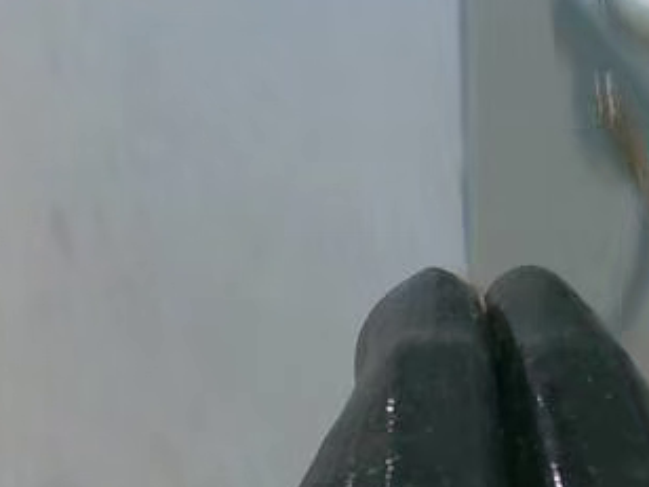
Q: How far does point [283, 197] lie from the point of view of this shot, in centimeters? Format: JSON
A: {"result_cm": 22.0}
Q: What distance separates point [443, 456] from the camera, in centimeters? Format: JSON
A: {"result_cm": 6.3}
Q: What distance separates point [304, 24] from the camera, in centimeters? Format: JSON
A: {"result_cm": 20.7}
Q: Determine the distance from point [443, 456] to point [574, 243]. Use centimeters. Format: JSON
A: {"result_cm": 8.7}
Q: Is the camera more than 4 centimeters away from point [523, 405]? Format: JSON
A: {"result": true}
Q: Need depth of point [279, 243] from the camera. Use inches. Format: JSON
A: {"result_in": 8.8}
